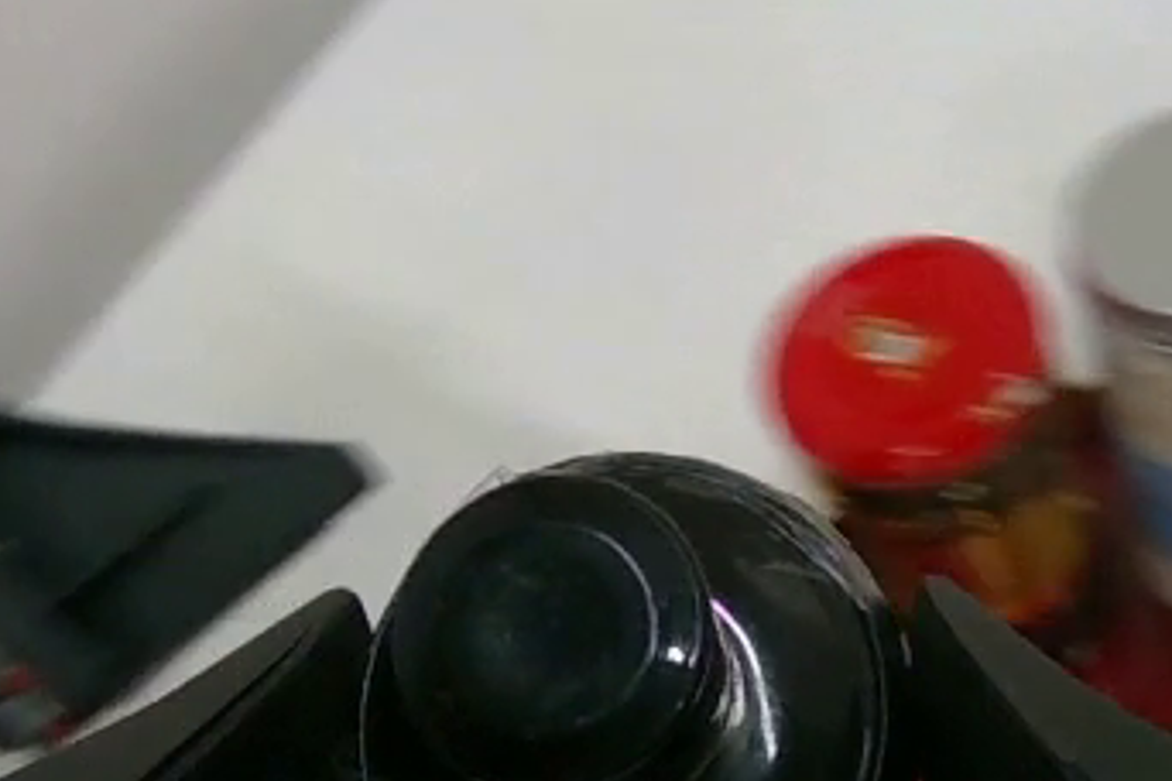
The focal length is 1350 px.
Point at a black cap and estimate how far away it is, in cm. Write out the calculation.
Position in the image: (553, 625)
Endpoints: (390, 661), (709, 616)
Span in pixels = √((709 - 390)² + (661 - 616)²) = 322 px
True span ≈ 2.8 cm
Depth = focal length × true span / span in pixels = 1350 × 2.8 / 322 = 11.7 cm
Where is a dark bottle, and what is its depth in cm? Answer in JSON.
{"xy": [635, 769], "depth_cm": 11.0}
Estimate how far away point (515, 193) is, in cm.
60.0
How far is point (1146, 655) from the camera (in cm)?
38.4
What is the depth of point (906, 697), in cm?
13.5
